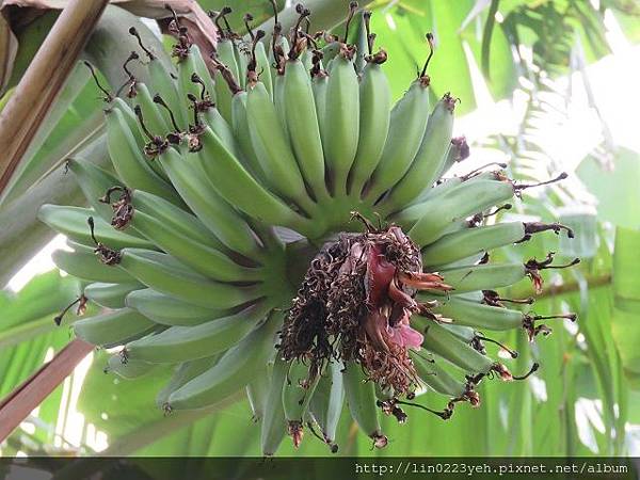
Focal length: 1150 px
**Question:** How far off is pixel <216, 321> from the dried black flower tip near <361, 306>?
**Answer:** 15.7cm.

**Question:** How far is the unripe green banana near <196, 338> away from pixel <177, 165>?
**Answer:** 14.5cm.

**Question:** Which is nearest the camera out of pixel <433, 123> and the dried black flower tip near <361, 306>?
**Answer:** The dried black flower tip near <361, 306>.

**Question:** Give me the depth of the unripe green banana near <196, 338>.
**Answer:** 95.8cm.

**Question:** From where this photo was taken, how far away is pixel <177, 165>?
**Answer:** 93.2cm.

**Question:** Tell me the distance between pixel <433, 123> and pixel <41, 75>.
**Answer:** 35.9cm.

